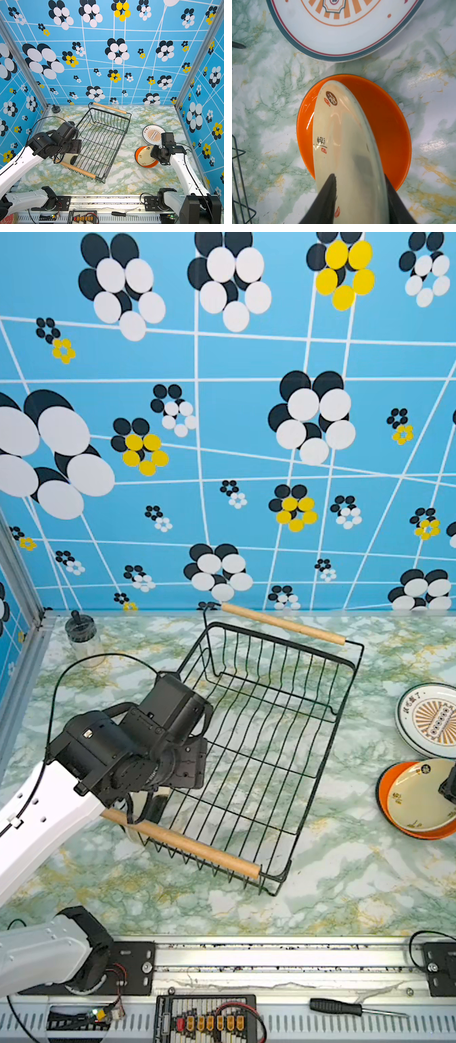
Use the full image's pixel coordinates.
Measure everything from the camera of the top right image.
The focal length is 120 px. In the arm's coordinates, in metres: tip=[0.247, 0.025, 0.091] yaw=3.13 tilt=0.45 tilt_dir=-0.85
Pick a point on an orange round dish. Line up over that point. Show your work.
Orange round dish: at (390, 126)
Spot straight below the gripper: (372, 139)
Gap right in the image ≈ 0.023 m
Gap up in the image ≈ 0.027 m
Image right, in the arm's axes = (cos(yaw), sin(yaw)) = (cos(3.13), sin(3.13)) = (-1.000, 0.012)
Image up, in the arm's axes = (-sin(yaw), cos(yaw)) = (-0.012, -1.000)
Move = gap right * image right + gap up * image up = 0.023 * (-1.000, 0.012) + 0.027 * (-0.012, -1.000) = (-0.023, -0.027) m
Target = tip + move = (0.247, 0.025) + (-0.023, -0.027) = (0.224, -0.002) m
Distance to move = sqrt((-0.023)^2 + (-0.027)^2) = 0.035 m
Lined up before moving (within 0.02 m)? 0.035 >= 0.02, so no
